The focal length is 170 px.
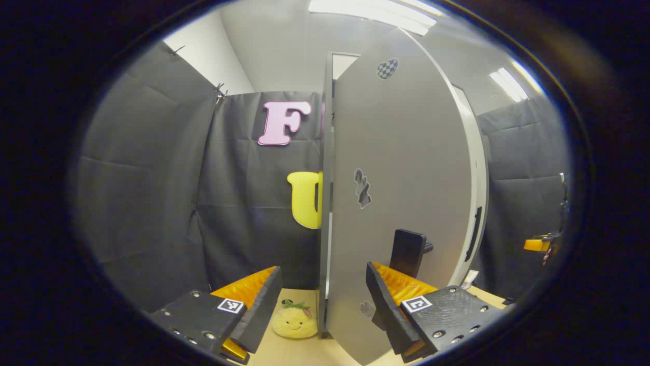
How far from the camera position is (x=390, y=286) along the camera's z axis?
9.0 cm

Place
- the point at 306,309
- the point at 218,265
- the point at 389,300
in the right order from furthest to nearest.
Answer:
1. the point at 218,265
2. the point at 306,309
3. the point at 389,300

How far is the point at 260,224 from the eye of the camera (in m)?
0.803

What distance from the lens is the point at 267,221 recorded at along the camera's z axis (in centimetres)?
81.4

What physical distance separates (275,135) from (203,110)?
0.559m

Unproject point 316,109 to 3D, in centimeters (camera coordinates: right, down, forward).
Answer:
(-5.5, -52.8, 95.6)

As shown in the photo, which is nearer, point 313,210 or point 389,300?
point 389,300

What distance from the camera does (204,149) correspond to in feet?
2.616

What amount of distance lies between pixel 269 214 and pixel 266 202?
7.6cm

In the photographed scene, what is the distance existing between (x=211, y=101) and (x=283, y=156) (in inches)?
28.85

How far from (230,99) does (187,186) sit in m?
0.729

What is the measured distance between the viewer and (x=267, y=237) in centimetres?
79.9

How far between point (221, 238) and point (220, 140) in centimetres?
64.9

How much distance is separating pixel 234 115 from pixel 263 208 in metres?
0.693

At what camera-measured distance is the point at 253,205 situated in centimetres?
81.1

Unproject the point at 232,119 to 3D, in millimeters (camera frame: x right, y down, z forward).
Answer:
(-587, -461, 861)

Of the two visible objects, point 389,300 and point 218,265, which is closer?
point 389,300

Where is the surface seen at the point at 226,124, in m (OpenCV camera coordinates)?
(-0.619, -0.424, 0.850)

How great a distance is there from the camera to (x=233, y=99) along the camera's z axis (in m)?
0.888

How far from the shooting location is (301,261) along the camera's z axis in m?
0.818

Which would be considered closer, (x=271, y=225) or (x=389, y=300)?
(x=389, y=300)

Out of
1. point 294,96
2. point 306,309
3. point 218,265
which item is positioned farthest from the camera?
point 294,96

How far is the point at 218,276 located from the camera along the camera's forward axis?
2.244ft
